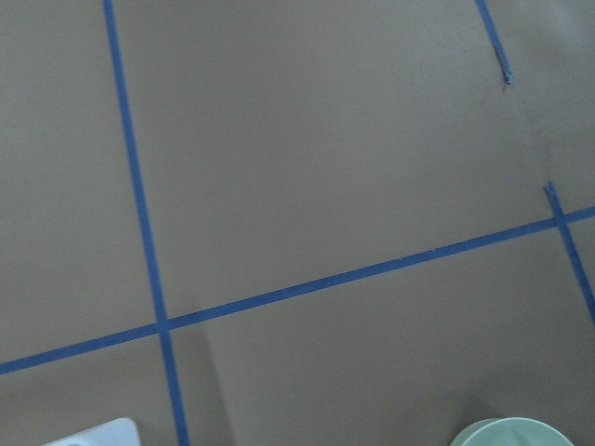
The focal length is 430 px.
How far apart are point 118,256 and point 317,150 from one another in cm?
22.1

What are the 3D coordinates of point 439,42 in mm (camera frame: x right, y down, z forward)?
(151, -197, 463)

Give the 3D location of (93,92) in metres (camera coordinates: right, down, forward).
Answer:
(-0.213, -0.139, 0.449)

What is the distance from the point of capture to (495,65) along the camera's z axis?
458 millimetres

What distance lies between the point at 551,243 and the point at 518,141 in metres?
0.108

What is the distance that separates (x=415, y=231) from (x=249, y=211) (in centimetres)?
16.4

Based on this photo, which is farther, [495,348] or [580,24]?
[580,24]

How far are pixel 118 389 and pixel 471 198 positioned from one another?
38.3 centimetres

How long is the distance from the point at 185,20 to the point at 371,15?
0.201 meters

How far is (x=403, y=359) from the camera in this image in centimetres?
40.2

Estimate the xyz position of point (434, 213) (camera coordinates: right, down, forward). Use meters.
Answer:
(0.135, -0.012, 0.428)

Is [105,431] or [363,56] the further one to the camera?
[363,56]

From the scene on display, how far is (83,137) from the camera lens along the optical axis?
44.0 centimetres

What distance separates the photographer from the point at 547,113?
44.8 cm

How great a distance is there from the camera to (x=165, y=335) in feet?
1.327

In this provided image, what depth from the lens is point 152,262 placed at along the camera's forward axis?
0.417 meters

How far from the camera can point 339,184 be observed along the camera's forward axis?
17.05 inches

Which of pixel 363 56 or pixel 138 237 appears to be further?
pixel 363 56

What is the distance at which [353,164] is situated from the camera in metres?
0.437

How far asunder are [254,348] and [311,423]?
8.4cm

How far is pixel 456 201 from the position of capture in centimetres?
43.1
